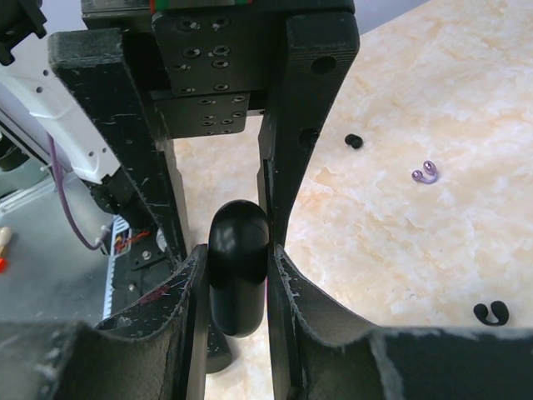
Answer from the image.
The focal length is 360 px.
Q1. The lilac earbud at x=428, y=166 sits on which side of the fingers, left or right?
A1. Pretty sure it's right.

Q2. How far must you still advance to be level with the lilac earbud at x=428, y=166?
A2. 0.247 metres or so.

